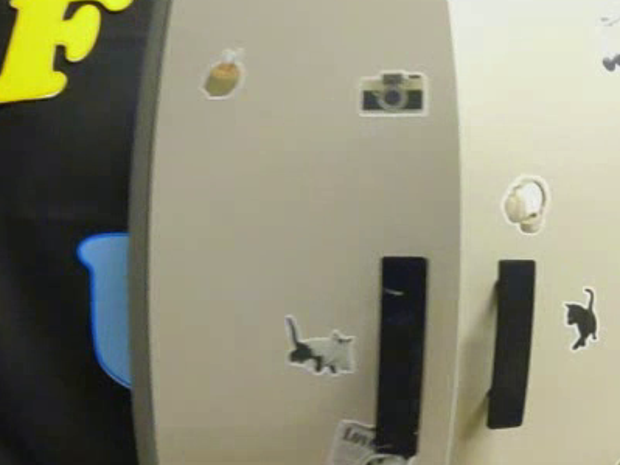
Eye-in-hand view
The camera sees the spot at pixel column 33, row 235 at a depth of 0.770 meters.
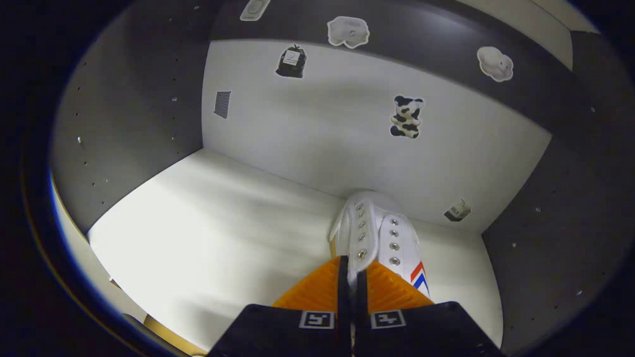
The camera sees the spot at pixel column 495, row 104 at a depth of 0.129 meters.
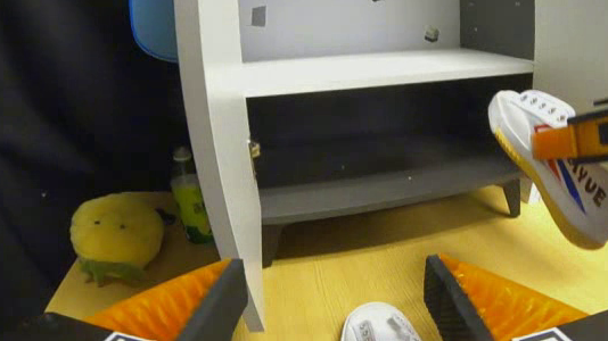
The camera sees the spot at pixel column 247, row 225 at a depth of 0.331 meters.
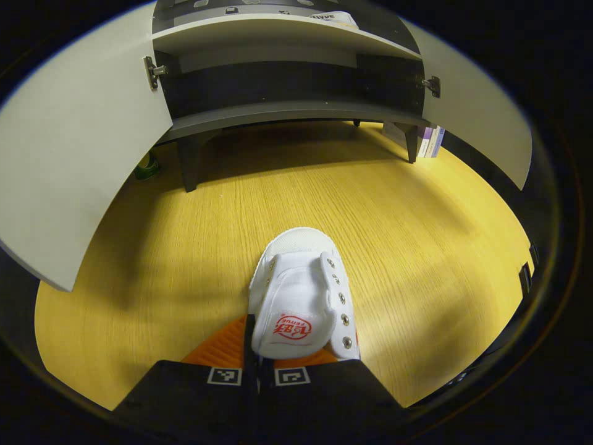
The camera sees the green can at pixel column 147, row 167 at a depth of 0.302 meters.
